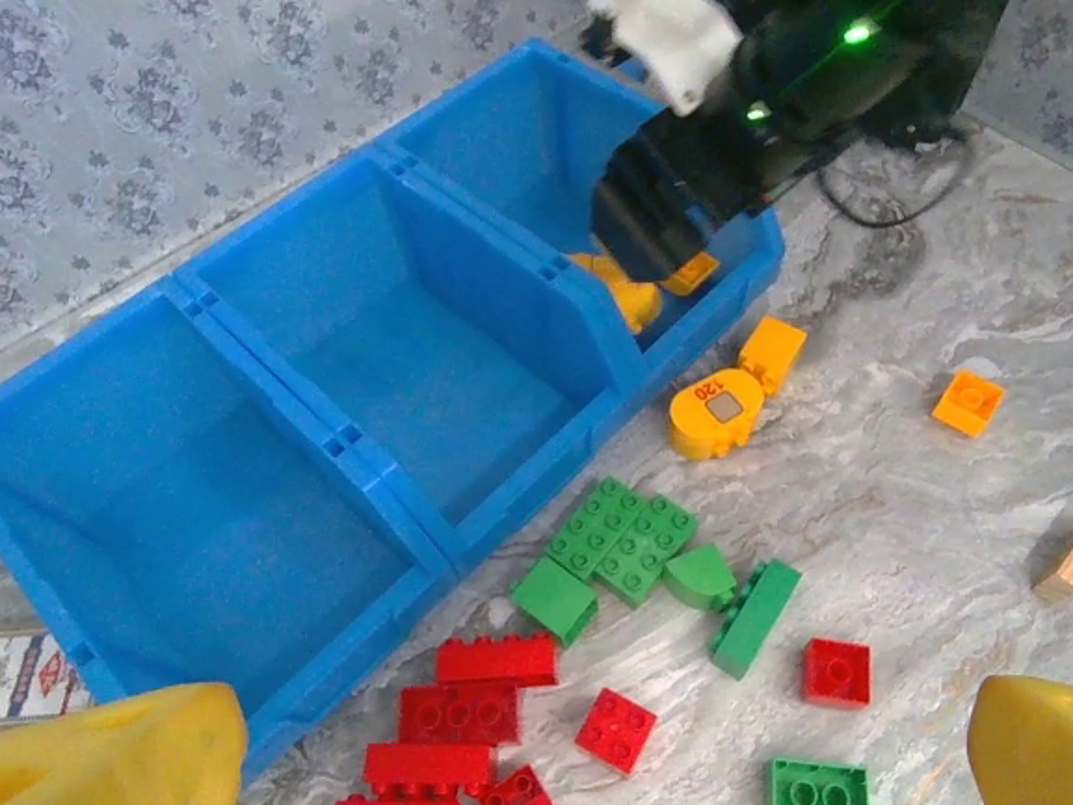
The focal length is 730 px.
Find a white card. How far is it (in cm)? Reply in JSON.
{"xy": [25, 675], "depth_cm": 40.9}
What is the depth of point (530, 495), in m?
0.422
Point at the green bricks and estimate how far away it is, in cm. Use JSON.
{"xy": [629, 540], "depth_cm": 43.4}
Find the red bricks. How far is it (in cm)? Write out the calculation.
Position in the image: (454, 753)
Edges: (365, 767), (495, 770)
Size in the image = √((495 − 365)² + (770 − 767)²) = 130 px
True size ≈ 6.6 cm
Distance = focal length × true size ÷ size in the image = 730 × 6.6 ÷ 130 = 37.1 cm
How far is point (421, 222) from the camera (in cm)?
48.4
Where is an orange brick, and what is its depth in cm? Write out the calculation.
Position in the image: (772, 352)
Edges: (755, 378), (788, 323)
Size in the image = √((788 − 755)² + (378 − 323)²) = 64 px
True size ≈ 4.5 cm
Distance = focal length × true size ÷ size in the image = 730 × 4.5 ÷ 64 = 51.3 cm
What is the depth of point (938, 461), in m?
0.473
